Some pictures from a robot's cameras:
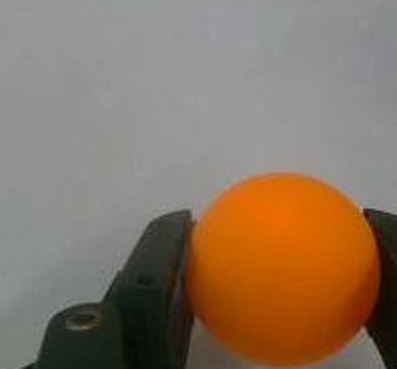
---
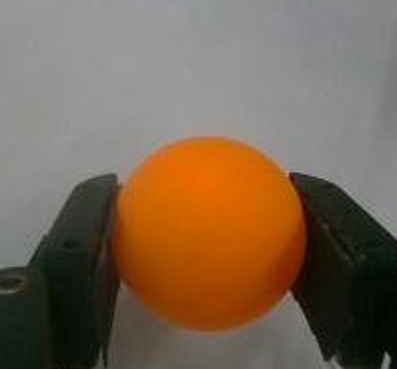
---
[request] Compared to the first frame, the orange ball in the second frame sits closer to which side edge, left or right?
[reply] left
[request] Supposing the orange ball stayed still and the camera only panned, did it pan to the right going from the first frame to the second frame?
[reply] yes
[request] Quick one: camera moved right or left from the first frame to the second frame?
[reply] right
